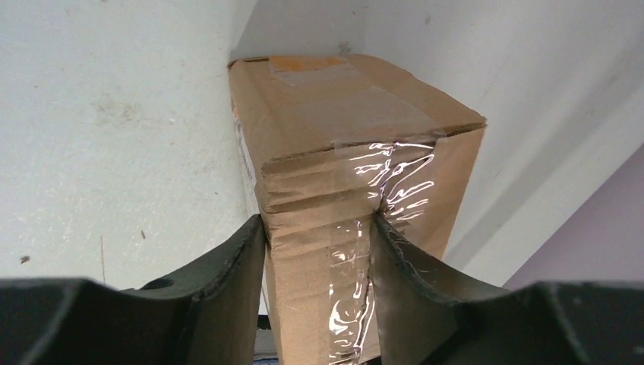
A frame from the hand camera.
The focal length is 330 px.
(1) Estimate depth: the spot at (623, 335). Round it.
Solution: 3 cm
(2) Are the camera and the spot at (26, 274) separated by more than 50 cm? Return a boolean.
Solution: false
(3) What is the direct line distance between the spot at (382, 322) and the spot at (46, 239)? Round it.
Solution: 22 cm
